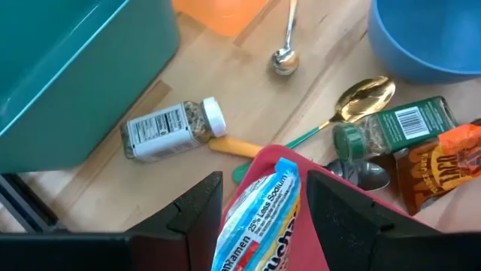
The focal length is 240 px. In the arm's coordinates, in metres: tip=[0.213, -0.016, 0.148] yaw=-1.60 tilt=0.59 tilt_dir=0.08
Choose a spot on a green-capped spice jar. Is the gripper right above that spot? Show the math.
Green-capped spice jar: pixel (397, 129)
Spot straight below the gripper: (264, 186)
Gap right in the image ≈ 0.129 m
Gap up in the image ≈ 0.055 m
Image right, in the arm's axes = (cos(yaw), sin(yaw)) = (cos(-1.60), sin(-1.60)) = (-0.029, -1.000)
Image up, in the arm's axes = (-sin(yaw), cos(yaw)) = (1.000, -0.029)
Move = gap right × image right + gap up × image up = 0.129 × (-0.029, -1.000) + 0.055 × (1.000, -0.029) = (0.051, -0.131) m
New position = tip + move = (0.213, -0.016) + (0.051, -0.131) = (0.264, -0.147) m
Distance to move = √(0.051² + (-0.131)²) = 0.141 m
Lined up (within 0.02 m)? 0.141 ≥ 0.02, so no
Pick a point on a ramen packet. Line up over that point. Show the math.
Ramen packet: pixel (258, 218)
Spot straight below the gripper: (264, 186)
Gap right in the image ≈ -0.003 m
Gap up in the image ≈ -0.022 m
Image right, in the arm's axes = (cos(yaw), sin(yaw)) = (cos(-1.60), sin(-1.60)) = (-0.029, -1.000)
Image up, in the arm's axes = (-sin(yaw), cos(yaw)) = (1.000, -0.029)
Move = gap right × image right + gap up × image up = -0.003 × (-0.029, -1.000) + (-0.022) × (1.000, -0.029) = (-0.022, 0.004) m
New position = tip + move = (0.213, -0.016) + (-0.022, 0.004) = (0.191, -0.012) m
Distance to move = √((-0.022)² + 0.004²) = 0.022 m
Already lined up (within 0.02 m)? 0.022 ≥ 0.02, so no
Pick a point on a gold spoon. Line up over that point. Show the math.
Gold spoon: pixel (361, 98)
Spot straight below the gripper: (264, 186)
Gap right in the image ≈ 0.107 m
Gap up in the image ≈ 0.095 m
Image right, in the arm's axes = (cos(yaw), sin(yaw)) = (cos(-1.60), sin(-1.60)) = (-0.029, -1.000)
Image up, in the arm's axes = (-sin(yaw), cos(yaw)) = (1.000, -0.029)
Move = gap right × image right + gap up × image up = 0.107 × (-0.029, -1.000) + 0.095 × (1.000, -0.029) = (0.092, -0.110) m
New position = tip + move = (0.213, -0.016) + (0.092, -0.110) = (0.305, -0.126) m
Distance to move = √(0.092² + (-0.110)²) = 0.143 m
Already lined up (within 0.02 m)? 0.143 ≥ 0.02, so no
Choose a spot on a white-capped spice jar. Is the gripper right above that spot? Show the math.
White-capped spice jar: pixel (172, 129)
Spot straight below the gripper: (264, 186)
Gap right in the image ≈ -0.092 m
Gap up in the image ≈ 0.060 m
Image right, in the arm's axes = (cos(yaw), sin(yaw)) = (cos(-1.60), sin(-1.60)) = (-0.029, -1.000)
Image up, in the arm's axes = (-sin(yaw), cos(yaw)) = (1.000, -0.029)
Move = gap right × image right + gap up × image up = -0.092 × (-0.029, -1.000) + 0.060 × (1.000, -0.029) = (0.063, 0.090) m
New position = tip + move = (0.213, -0.016) + (0.063, 0.090) = (0.276, 0.074) m
Distance to move = √(0.063² + 0.090²) = 0.110 m
Lined up (within 0.02 m)? 0.110 ≥ 0.02, so no
